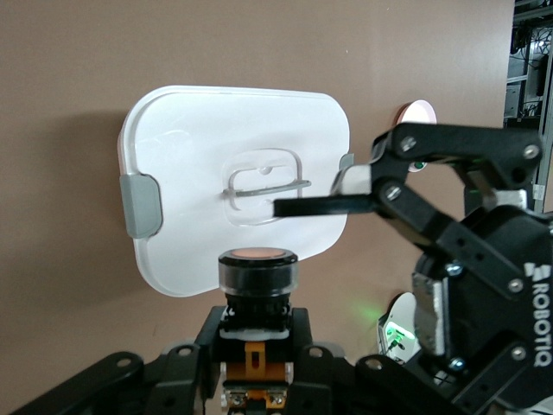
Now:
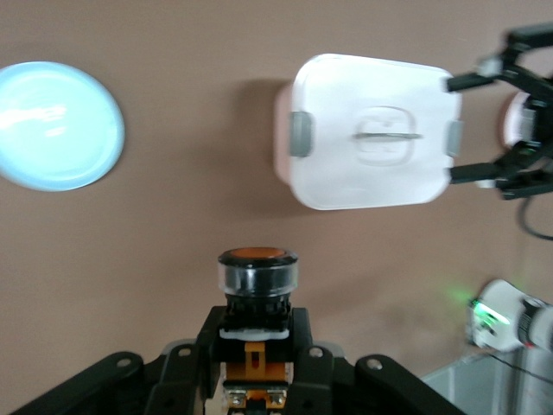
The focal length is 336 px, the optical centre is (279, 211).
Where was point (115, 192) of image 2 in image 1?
out of view
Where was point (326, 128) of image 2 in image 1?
[179, 189]
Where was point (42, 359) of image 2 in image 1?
out of view
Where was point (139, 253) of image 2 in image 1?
out of view
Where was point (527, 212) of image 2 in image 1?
hidden
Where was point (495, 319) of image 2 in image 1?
[402, 335]
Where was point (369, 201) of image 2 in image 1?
hidden
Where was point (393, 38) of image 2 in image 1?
[271, 50]
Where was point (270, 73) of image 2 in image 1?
[105, 102]
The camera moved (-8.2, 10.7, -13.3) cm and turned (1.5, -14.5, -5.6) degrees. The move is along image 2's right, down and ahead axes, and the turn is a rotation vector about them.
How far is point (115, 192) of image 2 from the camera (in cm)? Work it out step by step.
In image 1: out of view, so can't triangulate
Depth by eye ≈ 56.2 cm
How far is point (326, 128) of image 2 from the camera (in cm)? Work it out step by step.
In image 1: (179, 189)
Lens distortion: small
With the camera's turn undone = (179, 189) rotated by (-1.5, 14.5, 5.6) degrees = (269, 193)
Parallax in y = 193 - 128 = 65 px
Pixels from centre = 193 - 211 = -18 px
Depth = (focal length · move down - pixels from centre · move ahead) / parallax = (336 · 10.7 - (-18) · (-13.3)) / 65 = (3595.2 - 239.4) / 65 = 3355.8 / 65 = 51.6 cm
